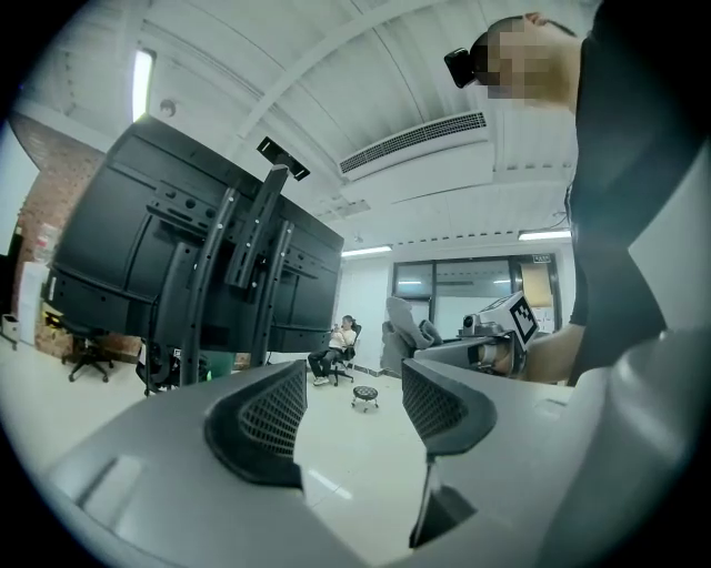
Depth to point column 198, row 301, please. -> Close to 0.34 metres.
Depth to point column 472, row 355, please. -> Close to 0.15 metres.
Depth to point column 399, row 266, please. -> Close to 4.14 metres.
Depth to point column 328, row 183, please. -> Close to 2.15 metres.
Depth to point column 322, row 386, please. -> Close to 2.44 metres.
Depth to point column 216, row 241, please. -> Close to 0.38 metres.
